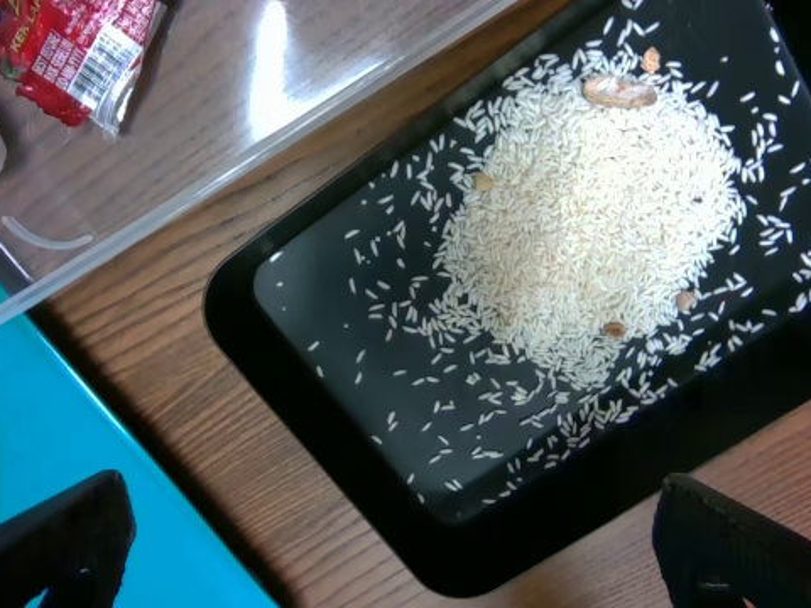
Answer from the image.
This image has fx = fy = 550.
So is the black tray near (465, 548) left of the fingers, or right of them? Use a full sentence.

Relative to my fingers, the black tray near (465, 548) is on my right.

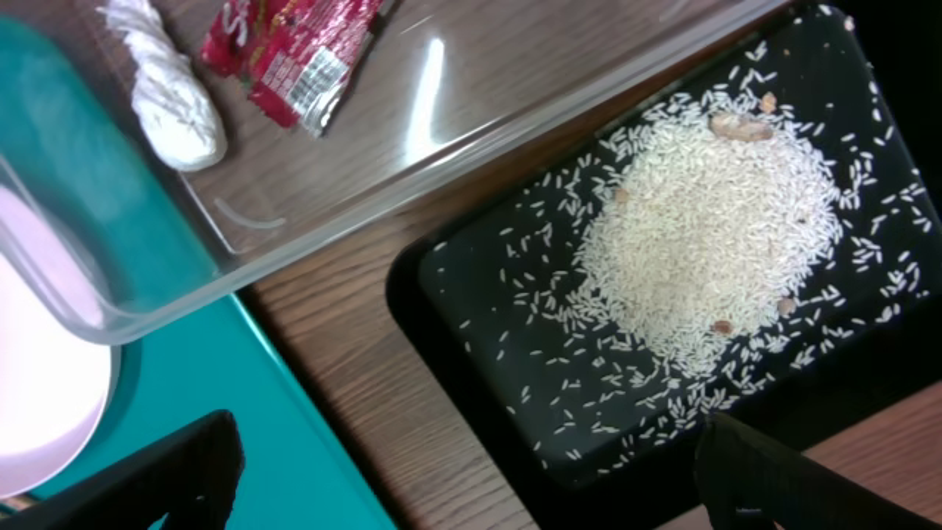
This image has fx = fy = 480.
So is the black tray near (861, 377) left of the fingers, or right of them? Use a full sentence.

Relative to my fingers, the black tray near (861, 377) is on my right.

